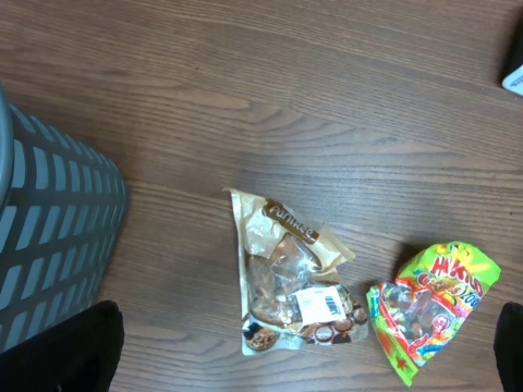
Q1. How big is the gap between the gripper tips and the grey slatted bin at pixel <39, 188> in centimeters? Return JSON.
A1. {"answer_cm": 20}

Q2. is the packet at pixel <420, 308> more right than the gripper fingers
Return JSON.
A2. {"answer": true}

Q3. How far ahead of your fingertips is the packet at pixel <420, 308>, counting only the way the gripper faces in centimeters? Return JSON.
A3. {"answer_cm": 23}

